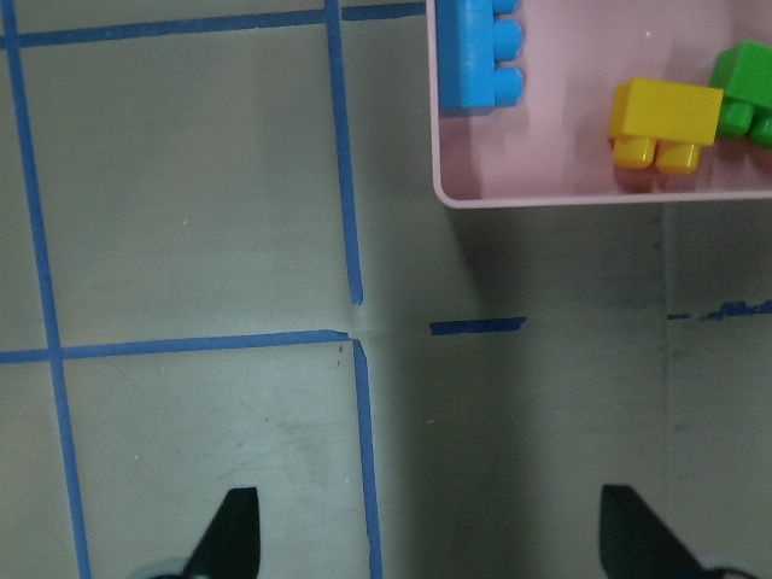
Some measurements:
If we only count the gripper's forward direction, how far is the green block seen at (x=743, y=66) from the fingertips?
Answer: Estimated 0.244 m.
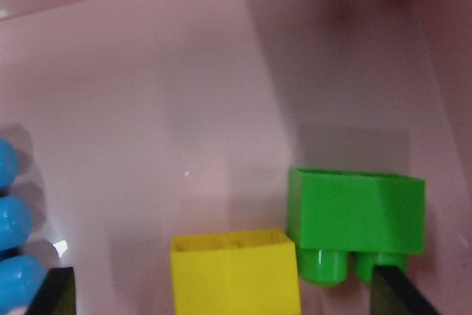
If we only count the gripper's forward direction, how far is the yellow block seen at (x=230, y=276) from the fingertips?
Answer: Estimated 0.064 m.
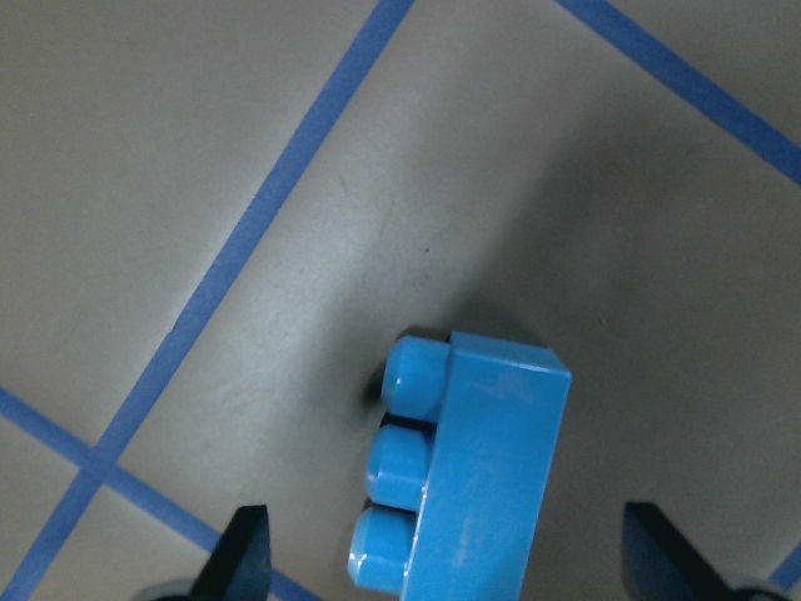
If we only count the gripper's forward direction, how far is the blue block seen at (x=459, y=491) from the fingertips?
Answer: Estimated 0.026 m.
